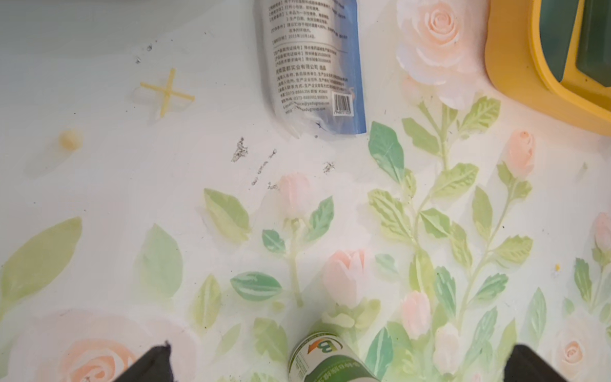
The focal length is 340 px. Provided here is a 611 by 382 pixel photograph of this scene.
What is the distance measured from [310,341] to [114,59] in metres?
0.227

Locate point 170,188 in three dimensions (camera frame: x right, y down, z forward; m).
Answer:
(-0.089, -0.002, 0.246)

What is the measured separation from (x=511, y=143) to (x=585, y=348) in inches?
9.55

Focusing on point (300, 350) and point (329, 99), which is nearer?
point (329, 99)

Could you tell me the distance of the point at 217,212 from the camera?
25.5 cm

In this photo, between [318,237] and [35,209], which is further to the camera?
[318,237]

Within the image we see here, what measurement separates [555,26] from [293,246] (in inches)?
12.91

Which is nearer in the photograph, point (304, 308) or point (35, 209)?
point (35, 209)

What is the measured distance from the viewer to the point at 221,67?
25.3cm

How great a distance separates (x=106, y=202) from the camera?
0.236 m

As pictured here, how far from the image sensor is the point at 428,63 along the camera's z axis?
30.3 cm

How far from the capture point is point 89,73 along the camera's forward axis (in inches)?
9.10

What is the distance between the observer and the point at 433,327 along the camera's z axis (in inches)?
12.20

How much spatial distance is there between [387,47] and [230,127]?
0.150 metres

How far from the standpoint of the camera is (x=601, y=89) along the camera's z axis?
0.369 meters

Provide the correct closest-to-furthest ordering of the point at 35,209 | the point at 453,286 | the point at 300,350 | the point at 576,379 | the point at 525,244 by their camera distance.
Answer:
the point at 35,209, the point at 300,350, the point at 453,286, the point at 525,244, the point at 576,379

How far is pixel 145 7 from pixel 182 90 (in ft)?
0.180

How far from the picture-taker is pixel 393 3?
0.291 metres

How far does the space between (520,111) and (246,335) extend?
12.94 inches

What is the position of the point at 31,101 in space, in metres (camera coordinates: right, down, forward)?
(-0.161, -0.051, 0.224)

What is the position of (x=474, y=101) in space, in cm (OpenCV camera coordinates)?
(16.7, -8.2, 31.9)

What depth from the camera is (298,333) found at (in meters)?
0.274

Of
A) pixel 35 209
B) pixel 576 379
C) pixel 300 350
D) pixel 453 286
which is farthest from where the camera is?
pixel 576 379
